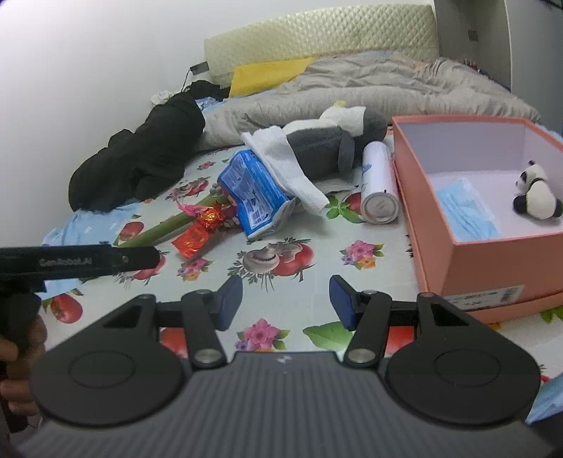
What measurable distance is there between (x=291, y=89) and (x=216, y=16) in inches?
53.52

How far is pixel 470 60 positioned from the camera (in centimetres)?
142.2

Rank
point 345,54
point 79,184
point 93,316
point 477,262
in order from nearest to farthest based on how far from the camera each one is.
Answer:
point 477,262, point 93,316, point 79,184, point 345,54

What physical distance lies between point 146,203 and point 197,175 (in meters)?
0.163

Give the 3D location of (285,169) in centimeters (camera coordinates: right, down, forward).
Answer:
(0.1, -8.4, 42.2)

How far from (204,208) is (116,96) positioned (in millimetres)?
1679

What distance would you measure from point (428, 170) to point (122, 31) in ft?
7.365

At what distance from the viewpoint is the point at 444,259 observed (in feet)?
0.593

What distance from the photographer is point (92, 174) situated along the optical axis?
67.1cm

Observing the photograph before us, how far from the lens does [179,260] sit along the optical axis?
1.378ft

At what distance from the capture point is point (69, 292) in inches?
14.86

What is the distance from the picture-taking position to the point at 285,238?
16.20 inches

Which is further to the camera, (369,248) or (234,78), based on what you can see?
(234,78)

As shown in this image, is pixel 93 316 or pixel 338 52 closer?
pixel 93 316

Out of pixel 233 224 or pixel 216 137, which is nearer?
pixel 233 224

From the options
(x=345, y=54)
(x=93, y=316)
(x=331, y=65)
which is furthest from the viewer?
(x=345, y=54)

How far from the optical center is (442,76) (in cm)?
88.6

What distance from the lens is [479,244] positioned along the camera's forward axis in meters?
0.152

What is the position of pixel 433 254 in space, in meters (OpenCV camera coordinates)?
(0.141, 0.032, 0.219)

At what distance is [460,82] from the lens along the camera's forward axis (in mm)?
777

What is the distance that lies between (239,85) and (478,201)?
178.3cm

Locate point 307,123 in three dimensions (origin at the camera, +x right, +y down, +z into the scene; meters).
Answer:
(0.044, -0.188, 0.485)

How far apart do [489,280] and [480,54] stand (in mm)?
2318
